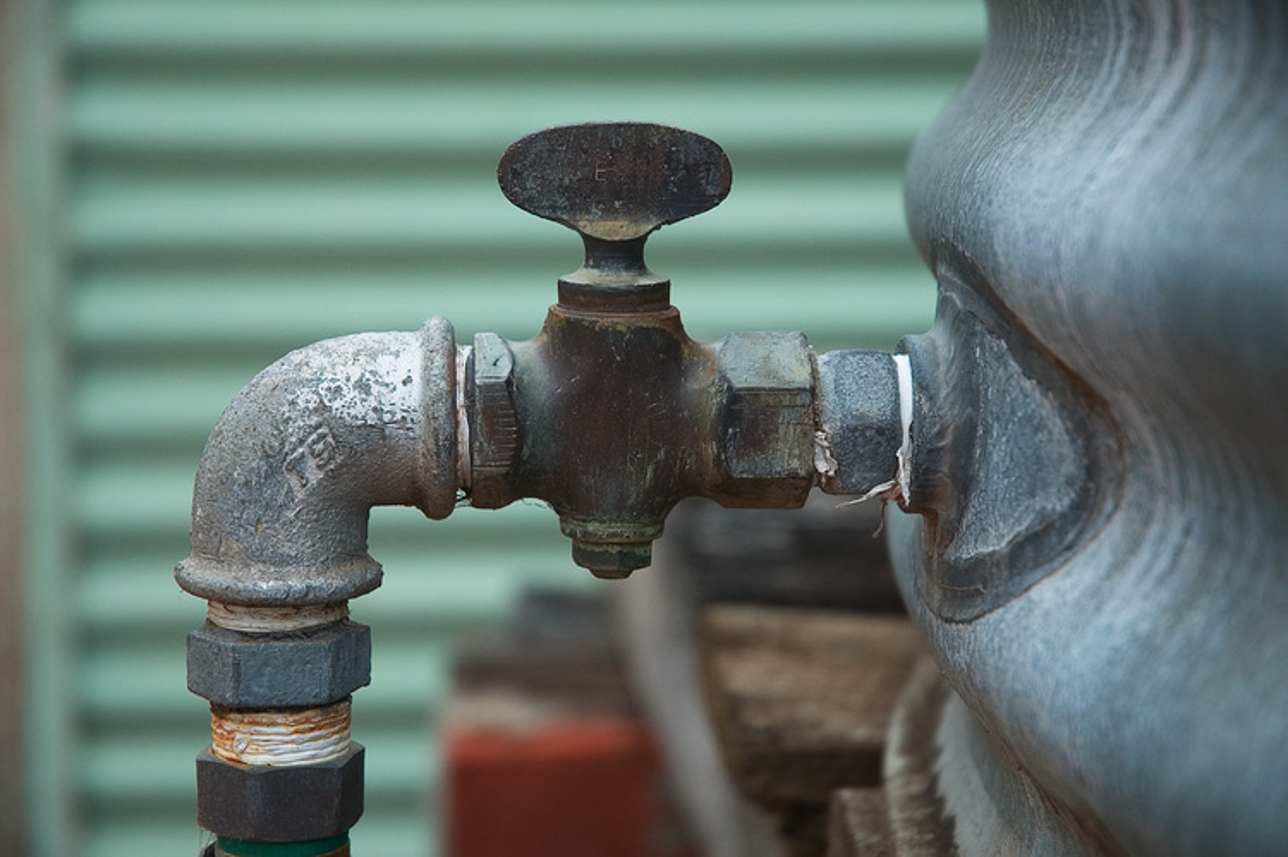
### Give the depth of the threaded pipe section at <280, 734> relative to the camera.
45.4cm

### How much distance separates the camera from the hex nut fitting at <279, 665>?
44.8cm

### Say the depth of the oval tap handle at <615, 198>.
44.6cm

